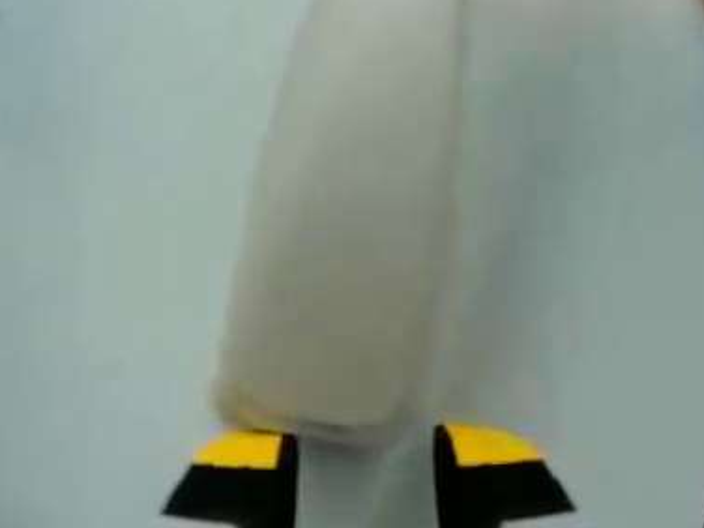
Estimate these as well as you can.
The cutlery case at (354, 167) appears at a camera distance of 11 cm.
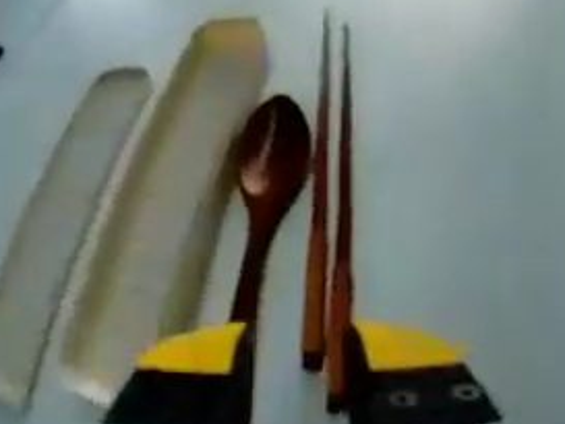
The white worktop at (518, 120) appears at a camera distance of 20 cm.
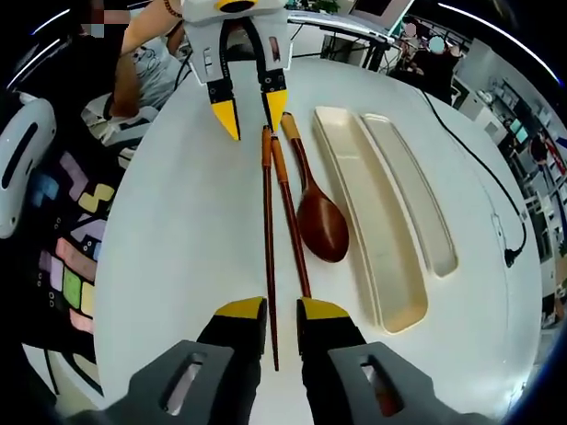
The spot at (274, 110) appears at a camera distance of 17 cm.
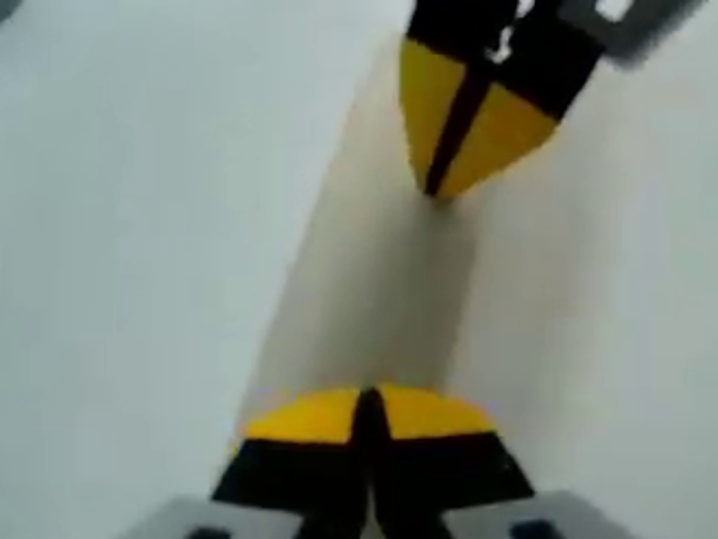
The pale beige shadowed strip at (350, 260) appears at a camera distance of 17 cm.
